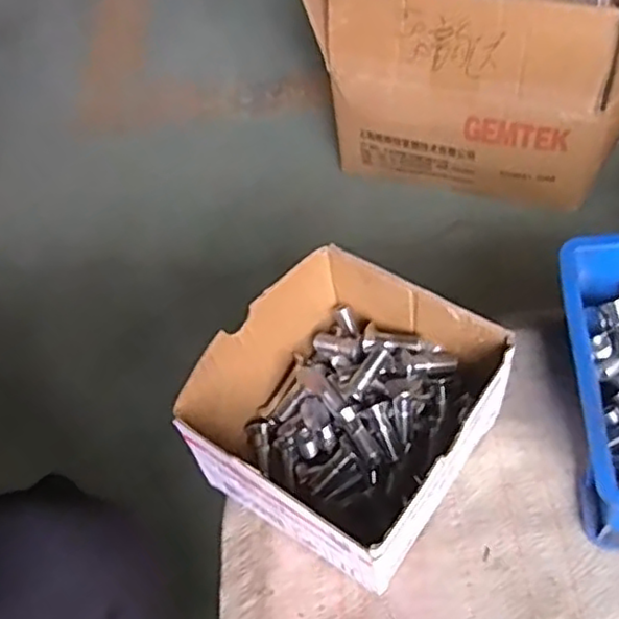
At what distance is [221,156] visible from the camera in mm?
1159

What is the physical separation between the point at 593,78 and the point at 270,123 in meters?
0.524

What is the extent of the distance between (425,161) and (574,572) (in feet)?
2.269

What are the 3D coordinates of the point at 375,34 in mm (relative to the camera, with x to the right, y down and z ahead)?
(83, -327, 897)

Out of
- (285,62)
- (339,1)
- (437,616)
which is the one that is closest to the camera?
(437,616)

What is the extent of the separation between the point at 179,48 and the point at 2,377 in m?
0.693

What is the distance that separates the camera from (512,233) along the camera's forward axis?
92.6 cm

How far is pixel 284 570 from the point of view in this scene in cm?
39.4

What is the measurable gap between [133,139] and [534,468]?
97.6 cm

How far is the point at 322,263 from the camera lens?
0.432m

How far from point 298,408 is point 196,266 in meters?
0.637

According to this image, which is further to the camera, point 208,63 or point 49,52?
point 49,52

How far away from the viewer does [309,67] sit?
1.268 meters

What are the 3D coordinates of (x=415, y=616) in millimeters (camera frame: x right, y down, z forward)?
(58, 168, 369)

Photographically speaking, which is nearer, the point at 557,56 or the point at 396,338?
the point at 396,338

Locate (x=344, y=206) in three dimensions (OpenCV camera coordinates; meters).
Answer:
(0.053, -0.142, 1.023)

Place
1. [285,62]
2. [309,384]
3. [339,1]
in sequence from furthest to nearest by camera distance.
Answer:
[285,62] > [339,1] > [309,384]

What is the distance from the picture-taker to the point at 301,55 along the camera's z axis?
1297 mm

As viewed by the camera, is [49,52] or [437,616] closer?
[437,616]

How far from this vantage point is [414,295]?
1.343ft

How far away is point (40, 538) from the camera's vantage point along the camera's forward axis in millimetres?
336

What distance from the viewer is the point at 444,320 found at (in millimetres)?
404

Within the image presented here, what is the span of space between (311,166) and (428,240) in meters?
0.233
